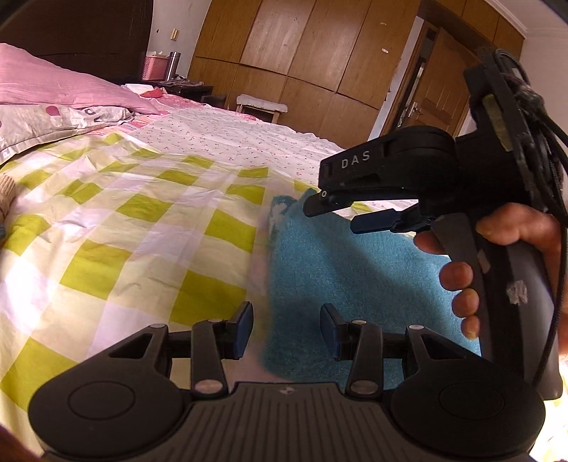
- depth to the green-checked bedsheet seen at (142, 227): 24.6 cm.
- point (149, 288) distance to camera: 19.1 cm.
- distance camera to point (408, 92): 224.6 cm.
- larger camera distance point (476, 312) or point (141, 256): Point (141, 256).
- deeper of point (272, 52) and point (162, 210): Point (272, 52).
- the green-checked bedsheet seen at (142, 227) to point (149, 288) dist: 8.5 cm.
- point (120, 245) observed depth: 21.4 cm.
